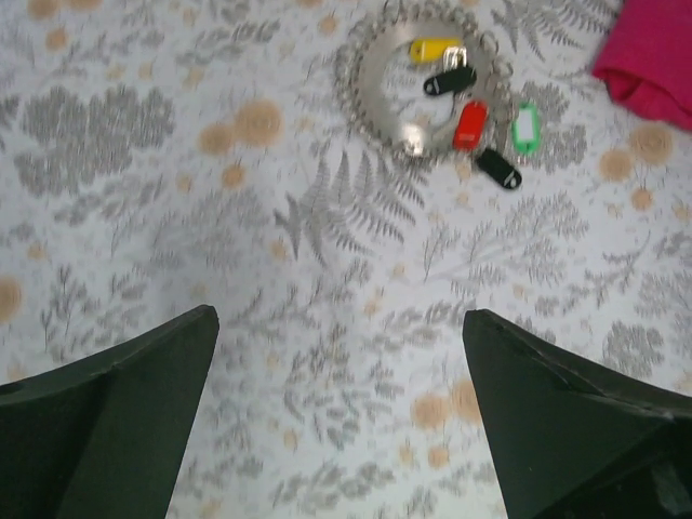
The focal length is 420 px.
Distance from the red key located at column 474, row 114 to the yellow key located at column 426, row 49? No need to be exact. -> 80 millimeters
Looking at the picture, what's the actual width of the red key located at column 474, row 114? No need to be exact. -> 23 millimeters
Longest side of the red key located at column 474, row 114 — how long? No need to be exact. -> 45 millimeters
